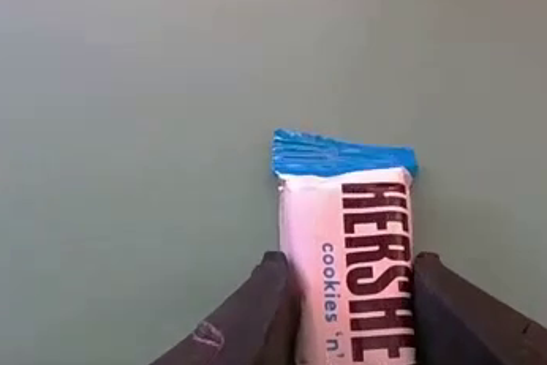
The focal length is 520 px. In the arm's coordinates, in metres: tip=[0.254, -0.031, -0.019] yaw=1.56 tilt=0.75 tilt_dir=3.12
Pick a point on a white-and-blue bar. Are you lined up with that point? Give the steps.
White-and-blue bar: at (364, 318)
Going straight down, the gripper lands at: (360, 288)
Error right in the image ≈ 0.001 m
Error up in the image ≈ -0.006 m
Image right, in the arm's axes = (cos(yaw), sin(yaw)) = (cos(1.56), sin(1.56)) = (0.011, 1.000)
Image up, in the arm's axes = (-sin(yaw), cos(yaw)) = (-1.000, 0.011)
Move = error right * image right + error up * image up = 0.001 * (0.011, 1.000) + (-0.006) * (-1.000, 0.011) = (0.006, 0.001) m
Goal = tip + move = (0.254, -0.031) + (0.006, 0.001) = (0.260, -0.030) m
Length of the move = sqrt(0.006^2 + 0.001^2) = 0.006 m
Lined up (within 0.02 m)? 0.006 < 0.02, so yes
